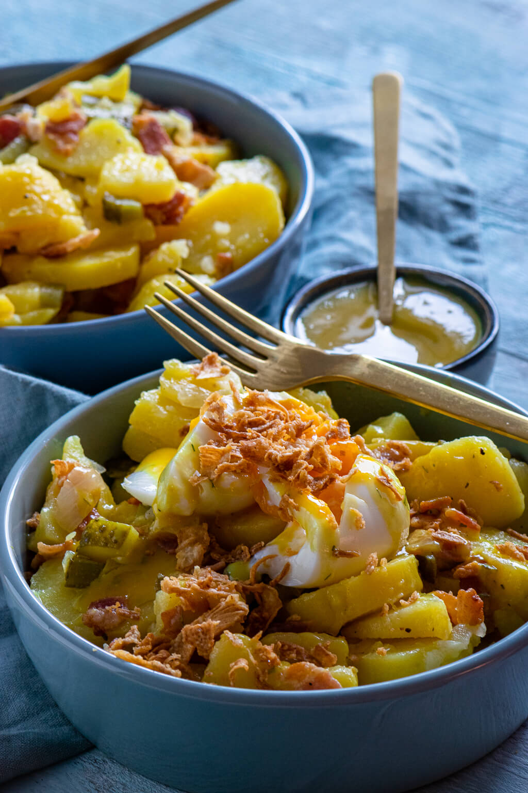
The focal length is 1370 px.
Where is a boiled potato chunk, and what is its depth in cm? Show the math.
Location: (357, 596)
Opposite edges: (291, 613), (417, 572)
Apparent size = √((417 − 291)² + (613 − 572)²) = 133 px
Real size ≈ 3.8 cm
Distance = focal length × real size / apparent size = 1370 × 3.8 / 133 = 39.1 cm
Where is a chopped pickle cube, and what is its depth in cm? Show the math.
Location: (107, 539)
Opposite edges: (78, 544), (138, 535)
Apparent size = √((138 − 78)² + (544 − 535)²) = 61 px
Real size ≈ 1.9 cm
Distance = focal length × real size / apparent size = 1370 × 1.9 / 61 = 42.7 cm
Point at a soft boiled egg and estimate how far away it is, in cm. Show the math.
Location: (340, 532)
Opposite edges: (260, 572), (403, 489)
Apparent size = √((403 − 260)² + (572 − 489)²) = 165 px
Real size ≈ 4.8 cm
Distance = focal length × real size / apparent size = 1370 × 4.8 / 165 = 39.9 cm
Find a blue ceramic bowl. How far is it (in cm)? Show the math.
Location: (432, 276)
Opposite edges: (307, 283), (497, 329)
Apparent size = √((497 − 307)² + (329 − 283)²) = 195 px
Real size ≈ 8.0 cm
Distance = focal length × real size / apparent size = 1370 × 8.0 / 195 = 56.2 cm
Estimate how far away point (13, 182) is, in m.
0.54
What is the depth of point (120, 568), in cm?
42.4
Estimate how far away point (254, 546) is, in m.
0.41
